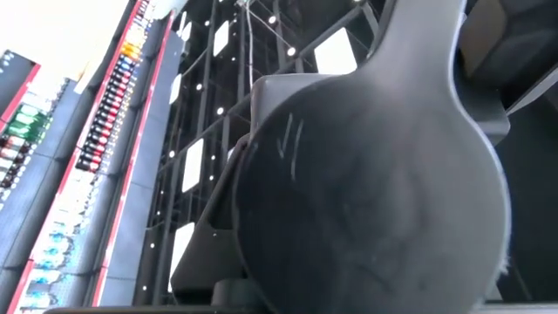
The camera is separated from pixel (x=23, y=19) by 67 cm.
